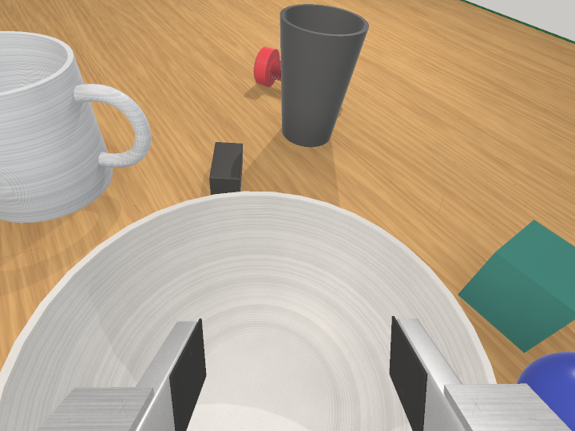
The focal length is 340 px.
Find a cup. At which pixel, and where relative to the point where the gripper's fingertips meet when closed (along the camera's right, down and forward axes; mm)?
(316, 68), offset (18, -146, 142)

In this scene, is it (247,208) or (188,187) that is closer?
(247,208)

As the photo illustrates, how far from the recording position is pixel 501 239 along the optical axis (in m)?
0.251

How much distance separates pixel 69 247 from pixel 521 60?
0.612m

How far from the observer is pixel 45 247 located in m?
0.209

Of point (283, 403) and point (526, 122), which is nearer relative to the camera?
point (283, 403)

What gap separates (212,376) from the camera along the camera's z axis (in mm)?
164

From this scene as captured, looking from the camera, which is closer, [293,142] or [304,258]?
[304,258]

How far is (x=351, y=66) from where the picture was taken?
0.258 meters

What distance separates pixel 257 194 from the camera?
0.565 ft

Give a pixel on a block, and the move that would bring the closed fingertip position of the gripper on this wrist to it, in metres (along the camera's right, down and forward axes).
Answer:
[526, 286], offset (0.119, -0.003, 0.071)

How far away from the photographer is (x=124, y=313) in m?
0.154

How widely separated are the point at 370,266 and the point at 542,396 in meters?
0.086

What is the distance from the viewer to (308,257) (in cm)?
18.5

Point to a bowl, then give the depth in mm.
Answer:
(260, 310), 187 mm

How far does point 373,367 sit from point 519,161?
0.267m

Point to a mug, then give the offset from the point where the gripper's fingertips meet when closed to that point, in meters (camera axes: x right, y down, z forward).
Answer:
(54, 131), offset (-0.133, -0.087, 0.088)

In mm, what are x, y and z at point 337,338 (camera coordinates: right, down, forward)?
(26, 63, 177)

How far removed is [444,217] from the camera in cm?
26.1

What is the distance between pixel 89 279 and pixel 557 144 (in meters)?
0.425

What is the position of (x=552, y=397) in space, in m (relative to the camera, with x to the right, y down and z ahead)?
(0.107, 0.074, 0.139)
